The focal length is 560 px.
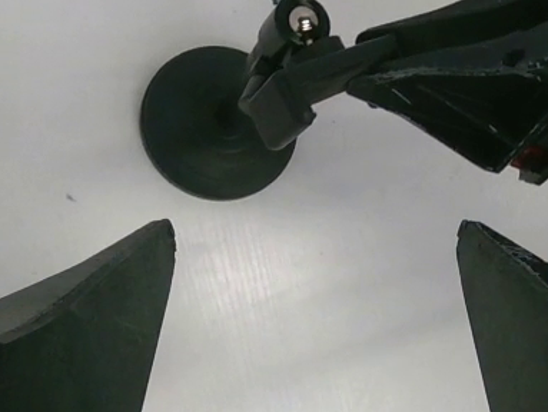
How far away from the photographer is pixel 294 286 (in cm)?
40.7

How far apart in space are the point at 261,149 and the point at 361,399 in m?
0.195

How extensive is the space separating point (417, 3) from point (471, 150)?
27.0 centimetres

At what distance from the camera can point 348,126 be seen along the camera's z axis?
435 millimetres

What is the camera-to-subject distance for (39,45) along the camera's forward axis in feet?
1.243

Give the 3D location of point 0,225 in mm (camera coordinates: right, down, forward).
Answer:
(-167, 11, 360)

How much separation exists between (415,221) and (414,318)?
7.5 cm

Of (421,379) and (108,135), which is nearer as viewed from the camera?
(108,135)

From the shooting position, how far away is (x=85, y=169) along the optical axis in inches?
14.86

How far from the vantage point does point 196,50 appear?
398 mm

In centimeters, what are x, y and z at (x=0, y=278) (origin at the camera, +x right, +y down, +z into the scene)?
(-16.5, 4.3, 35.7)

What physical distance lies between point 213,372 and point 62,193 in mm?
153

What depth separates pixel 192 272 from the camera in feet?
1.275

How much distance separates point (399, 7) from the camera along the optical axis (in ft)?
1.523

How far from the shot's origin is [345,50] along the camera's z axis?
9.24 inches

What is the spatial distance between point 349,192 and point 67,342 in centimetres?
34.9

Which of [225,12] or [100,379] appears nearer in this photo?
[100,379]

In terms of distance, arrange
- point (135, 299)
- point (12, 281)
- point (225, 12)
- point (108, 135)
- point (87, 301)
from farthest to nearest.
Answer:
point (225, 12)
point (108, 135)
point (12, 281)
point (135, 299)
point (87, 301)

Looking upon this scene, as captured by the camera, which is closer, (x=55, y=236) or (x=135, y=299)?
(x=135, y=299)

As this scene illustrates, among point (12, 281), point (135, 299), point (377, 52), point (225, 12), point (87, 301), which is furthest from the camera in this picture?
point (225, 12)

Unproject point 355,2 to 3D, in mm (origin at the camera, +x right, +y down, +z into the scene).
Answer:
(68, -169, 452)

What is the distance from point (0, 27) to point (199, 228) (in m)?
0.185

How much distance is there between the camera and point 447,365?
435 millimetres
